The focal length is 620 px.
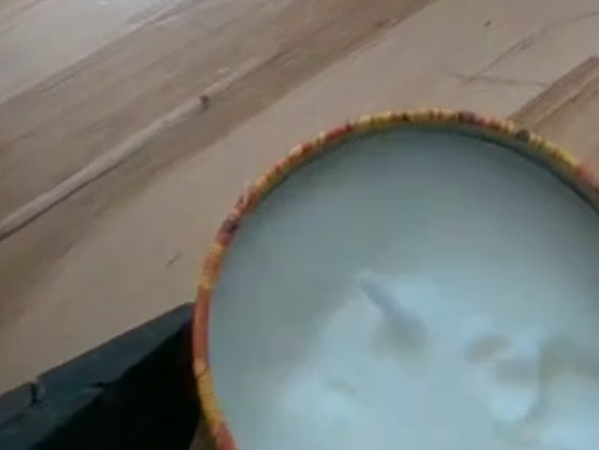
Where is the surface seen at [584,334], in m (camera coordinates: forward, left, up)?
(0.081, -0.039, -0.015)

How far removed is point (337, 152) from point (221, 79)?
4.7 cm

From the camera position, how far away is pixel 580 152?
0.111 metres

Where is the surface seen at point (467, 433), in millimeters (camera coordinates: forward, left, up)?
(80, -22, -28)

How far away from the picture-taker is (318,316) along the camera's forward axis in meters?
0.088

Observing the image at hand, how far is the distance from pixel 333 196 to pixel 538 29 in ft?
0.208

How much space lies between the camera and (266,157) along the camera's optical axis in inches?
4.79

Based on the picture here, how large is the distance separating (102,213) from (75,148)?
16 millimetres

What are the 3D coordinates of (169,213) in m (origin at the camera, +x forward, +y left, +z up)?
(0.121, 0.024, 0.002)

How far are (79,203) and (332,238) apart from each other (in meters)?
0.060

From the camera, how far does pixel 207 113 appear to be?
0.127m

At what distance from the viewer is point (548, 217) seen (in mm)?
86

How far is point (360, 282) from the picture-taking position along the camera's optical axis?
8.8 centimetres

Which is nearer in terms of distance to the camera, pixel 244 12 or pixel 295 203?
pixel 295 203

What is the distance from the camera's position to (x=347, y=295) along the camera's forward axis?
0.088 meters

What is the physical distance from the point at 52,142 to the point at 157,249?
0.034m

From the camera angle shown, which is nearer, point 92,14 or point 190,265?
point 190,265

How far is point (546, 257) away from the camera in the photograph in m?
0.085

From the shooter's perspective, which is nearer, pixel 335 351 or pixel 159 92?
pixel 335 351

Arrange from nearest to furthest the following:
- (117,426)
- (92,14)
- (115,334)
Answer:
(117,426)
(115,334)
(92,14)

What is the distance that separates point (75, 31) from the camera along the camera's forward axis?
140 millimetres

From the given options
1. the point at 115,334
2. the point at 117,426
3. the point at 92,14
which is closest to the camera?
the point at 117,426

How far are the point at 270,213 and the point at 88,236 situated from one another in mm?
48
